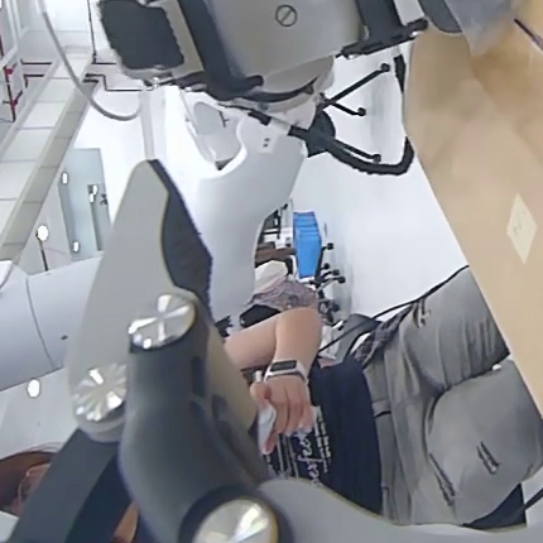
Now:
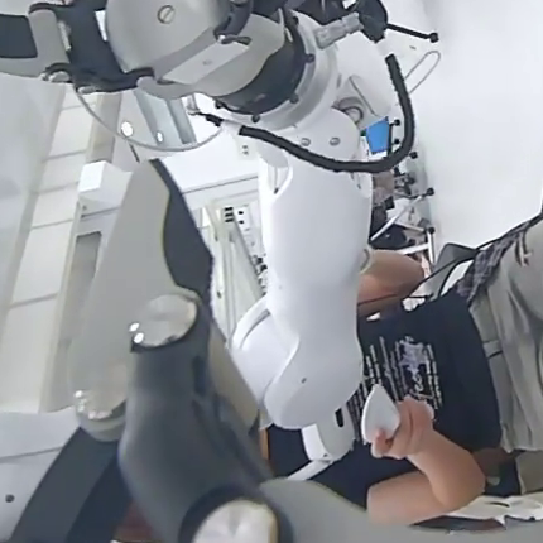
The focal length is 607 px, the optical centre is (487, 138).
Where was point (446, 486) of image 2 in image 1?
hidden
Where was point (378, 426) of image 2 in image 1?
hidden
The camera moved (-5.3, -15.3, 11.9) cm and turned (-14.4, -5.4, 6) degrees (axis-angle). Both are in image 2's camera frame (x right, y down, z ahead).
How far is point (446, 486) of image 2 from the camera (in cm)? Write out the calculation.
In image 1: hidden, so can't triangulate
Estimated depth: about 93.9 cm
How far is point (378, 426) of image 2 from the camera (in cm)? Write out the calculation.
In image 1: hidden, so can't triangulate
Estimated depth: about 93.7 cm
